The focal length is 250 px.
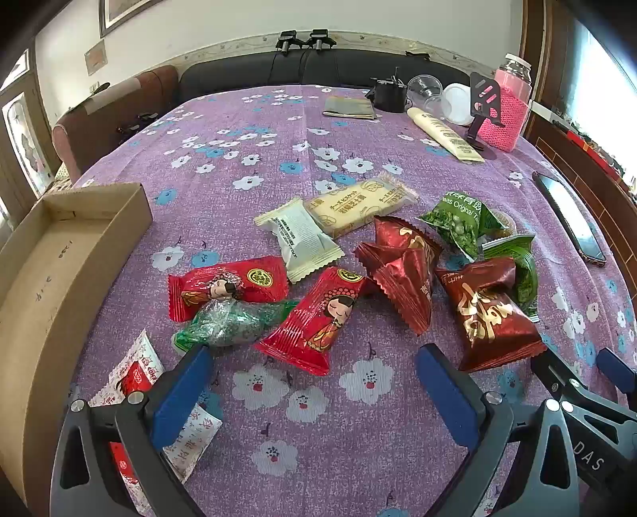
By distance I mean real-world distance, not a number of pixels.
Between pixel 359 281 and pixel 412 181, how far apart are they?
0.139 m

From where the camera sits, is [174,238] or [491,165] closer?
[174,238]

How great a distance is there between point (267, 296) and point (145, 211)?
0.134 meters

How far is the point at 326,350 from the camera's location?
0.102 metres

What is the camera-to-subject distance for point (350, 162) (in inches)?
8.47

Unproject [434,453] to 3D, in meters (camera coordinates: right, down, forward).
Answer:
(0.056, 0.083, 0.081)

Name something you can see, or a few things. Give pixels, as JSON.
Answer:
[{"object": "crinkly green-and-clear wrapper", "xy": [227, 322]}, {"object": "open brown cardboard box", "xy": [60, 254]}]

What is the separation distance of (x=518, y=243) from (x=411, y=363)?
10.8 centimetres

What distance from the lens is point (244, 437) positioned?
89 mm

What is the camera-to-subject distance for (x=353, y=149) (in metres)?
0.233

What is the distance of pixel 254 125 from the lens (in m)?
0.294

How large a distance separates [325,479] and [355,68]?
146.4 centimetres

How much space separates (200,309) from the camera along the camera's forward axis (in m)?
0.112

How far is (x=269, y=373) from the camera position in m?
0.108

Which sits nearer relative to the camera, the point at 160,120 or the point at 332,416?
the point at 332,416

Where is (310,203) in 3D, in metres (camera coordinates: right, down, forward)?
(-0.003, -0.048, 0.162)

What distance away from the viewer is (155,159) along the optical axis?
246 mm

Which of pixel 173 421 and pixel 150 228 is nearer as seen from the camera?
pixel 173 421
